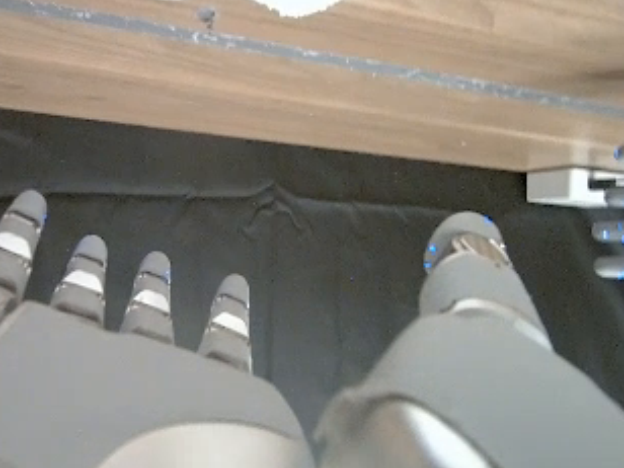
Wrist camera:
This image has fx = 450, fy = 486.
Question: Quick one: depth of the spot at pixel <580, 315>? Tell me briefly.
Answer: Around 90.9 cm.

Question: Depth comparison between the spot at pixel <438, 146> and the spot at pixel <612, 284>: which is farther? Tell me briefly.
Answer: That would be the spot at pixel <612, 284>.

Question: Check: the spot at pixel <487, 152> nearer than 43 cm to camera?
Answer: Nope.

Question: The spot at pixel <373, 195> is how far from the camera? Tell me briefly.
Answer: The spot at pixel <373, 195> sits about 69.1 cm away.

